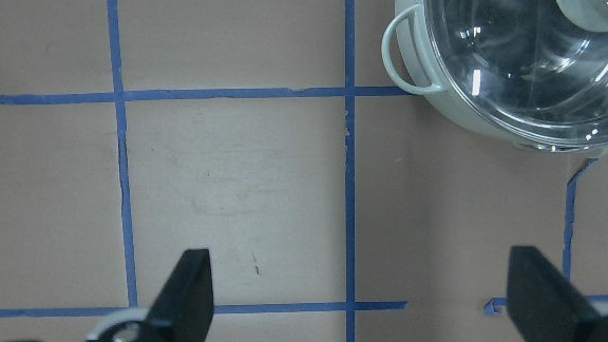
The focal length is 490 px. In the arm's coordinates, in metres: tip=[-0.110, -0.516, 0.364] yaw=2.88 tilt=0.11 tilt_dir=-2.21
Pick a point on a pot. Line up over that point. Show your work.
Pot: at (521, 25)
Going straight down, the gripper lands at: (328, 140)
Error right in the picture ~ 0.178 m
Error up in the picture ~ 0.110 m
Picture right, in the arm's axes = (cos(yaw), sin(yaw)) = (cos(2.88), sin(2.88)) = (-0.966, 0.259)
Picture up, in the arm's axes = (-sin(yaw), cos(yaw)) = (-0.259, -0.966)
Move = error right * picture right + error up * picture up = 0.178 * (-0.966, 0.259) + 0.110 * (-0.259, -0.966) = (-0.200, -0.060) m
Goal = tip + move = (-0.110, -0.516) + (-0.200, -0.060) = (-0.310, -0.576) m
Distance to move = sqrt((-0.200)**2 + (-0.060)**2) = 0.209 m
Already lined up (within 0.02 m)? 0.209 >= 0.02, so no
